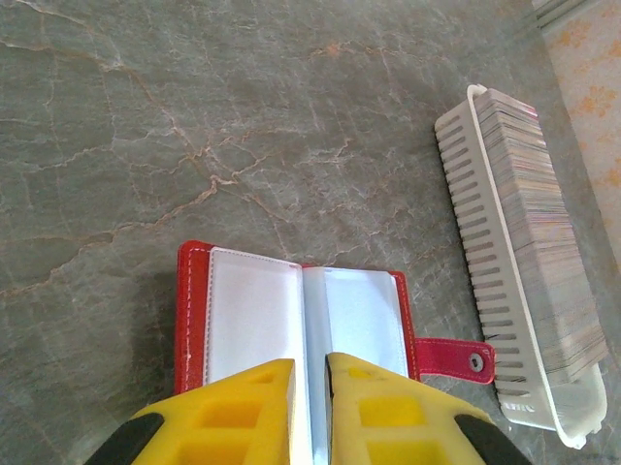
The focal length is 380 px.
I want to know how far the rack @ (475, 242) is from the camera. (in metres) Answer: about 0.293 metres
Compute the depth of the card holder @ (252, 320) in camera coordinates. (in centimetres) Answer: about 15.4 centimetres
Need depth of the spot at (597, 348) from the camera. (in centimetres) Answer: about 28.0 centimetres
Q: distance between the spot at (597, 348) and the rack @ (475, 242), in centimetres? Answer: about 11.6 centimetres
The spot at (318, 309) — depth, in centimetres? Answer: about 18.7 centimetres
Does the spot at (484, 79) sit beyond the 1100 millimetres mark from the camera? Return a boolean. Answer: false
